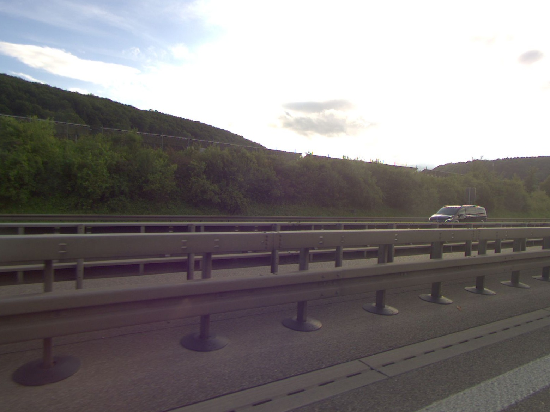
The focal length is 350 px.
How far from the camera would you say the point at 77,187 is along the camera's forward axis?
22.2 meters

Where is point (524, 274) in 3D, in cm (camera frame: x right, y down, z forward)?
(552, 145, 781)

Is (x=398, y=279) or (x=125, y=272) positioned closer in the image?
(x=125, y=272)

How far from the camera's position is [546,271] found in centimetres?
809

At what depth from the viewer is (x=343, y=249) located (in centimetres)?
642

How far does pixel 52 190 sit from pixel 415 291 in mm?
23880

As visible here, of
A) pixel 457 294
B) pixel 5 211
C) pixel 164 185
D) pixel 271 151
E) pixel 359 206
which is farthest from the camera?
pixel 271 151

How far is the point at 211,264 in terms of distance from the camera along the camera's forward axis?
4.94 meters

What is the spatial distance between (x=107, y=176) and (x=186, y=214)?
5.94 metres

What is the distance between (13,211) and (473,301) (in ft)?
77.8

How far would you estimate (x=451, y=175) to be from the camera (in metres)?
50.0

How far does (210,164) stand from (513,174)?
233 feet

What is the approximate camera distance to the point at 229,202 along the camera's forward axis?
89.6ft

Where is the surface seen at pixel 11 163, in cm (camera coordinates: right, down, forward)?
(-1573, -246, 2044)

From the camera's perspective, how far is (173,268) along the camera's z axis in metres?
4.64

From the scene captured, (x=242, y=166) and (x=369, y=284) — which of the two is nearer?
(x=369, y=284)

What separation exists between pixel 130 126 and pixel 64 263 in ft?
89.5

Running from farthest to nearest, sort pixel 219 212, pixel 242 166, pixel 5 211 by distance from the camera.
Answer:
pixel 242 166
pixel 219 212
pixel 5 211

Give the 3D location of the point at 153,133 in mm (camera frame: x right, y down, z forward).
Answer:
(-11602, -6658, 33123)

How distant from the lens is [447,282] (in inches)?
264

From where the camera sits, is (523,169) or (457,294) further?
(523,169)

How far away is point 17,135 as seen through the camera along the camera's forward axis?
897 inches

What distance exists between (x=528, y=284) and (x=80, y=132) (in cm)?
3338
